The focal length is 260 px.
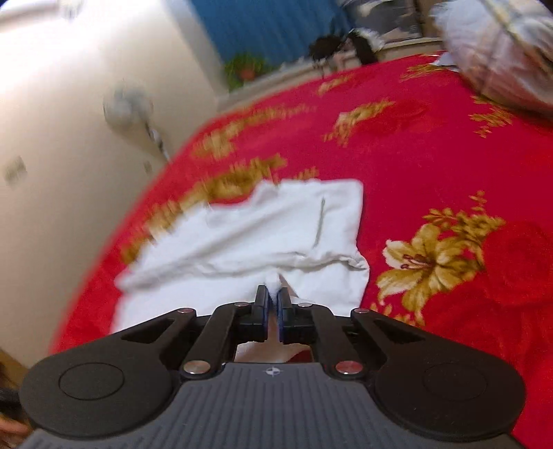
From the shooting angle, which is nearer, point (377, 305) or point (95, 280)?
point (377, 305)

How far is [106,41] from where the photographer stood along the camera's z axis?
1.463 meters

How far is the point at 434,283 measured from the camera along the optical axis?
0.257m

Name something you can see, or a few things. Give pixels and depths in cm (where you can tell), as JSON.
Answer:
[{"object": "blue curtain", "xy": [269, 24], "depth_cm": 191.0}, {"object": "potted plant", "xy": [245, 69], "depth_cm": 200.1}, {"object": "shirt", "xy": [249, 241], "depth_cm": 42.0}, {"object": "plaid bedding", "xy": [501, 45]}, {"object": "standing fan", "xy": [128, 107], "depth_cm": 162.1}]

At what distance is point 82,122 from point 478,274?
228.8 centimetres

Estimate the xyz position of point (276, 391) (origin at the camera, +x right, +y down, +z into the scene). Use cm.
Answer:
(0.1, 3.5, 4.9)

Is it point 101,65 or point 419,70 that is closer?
point 419,70

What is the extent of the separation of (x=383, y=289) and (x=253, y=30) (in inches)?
104.61

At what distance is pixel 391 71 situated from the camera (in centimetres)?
99.0

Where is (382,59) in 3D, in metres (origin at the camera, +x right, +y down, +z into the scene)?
(0.816, -1.292, 1.502)

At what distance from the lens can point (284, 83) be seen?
1.819 metres

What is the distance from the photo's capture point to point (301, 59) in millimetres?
2120

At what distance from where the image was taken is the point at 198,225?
20.49 inches

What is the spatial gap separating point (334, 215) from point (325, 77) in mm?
1311

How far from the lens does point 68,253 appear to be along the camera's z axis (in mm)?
1262

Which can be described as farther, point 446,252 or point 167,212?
point 167,212

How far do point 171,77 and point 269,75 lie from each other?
2.812ft

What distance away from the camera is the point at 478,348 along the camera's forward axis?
18.0cm
